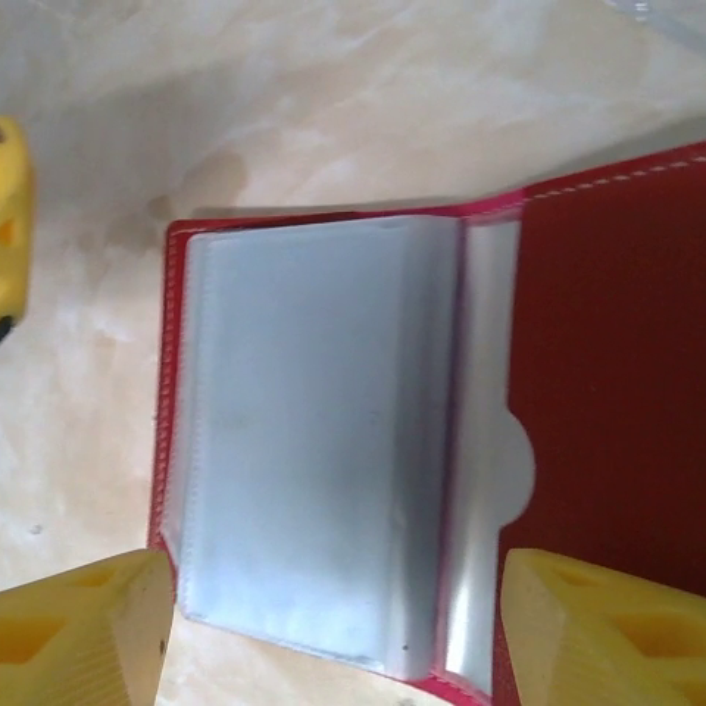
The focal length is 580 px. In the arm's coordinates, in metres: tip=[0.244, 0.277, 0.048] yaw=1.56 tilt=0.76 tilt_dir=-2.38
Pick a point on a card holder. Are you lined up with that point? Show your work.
Card holder: pixel (303, 441)
Where the gripper would land if lowered straight down: (412, 541)
Gap right in the image ≈ -0.024 m
Gap up in the image ≈ 0.020 m
Image right, in the arm's axes = (cos(yaw), sin(yaw)) = (cos(1.56), sin(1.56)) = (0.011, 1.000)
Image up, in the arm's axes = (-sin(yaw), cos(yaw)) = (-1.000, 0.011)
Move = gap right · image right + gap up · image up = -0.024 · (0.011, 1.000) + 0.020 · (-1.000, 0.011) = (-0.020, -0.024) m
Target = tip + move = (0.244, 0.277) + (-0.020, -0.024) = (0.224, 0.253) m
Length of the move = √((-0.020)² + (-0.024)²) = 0.031 m
Lined up (within 0.02 m)? 0.031 ≥ 0.02, so no
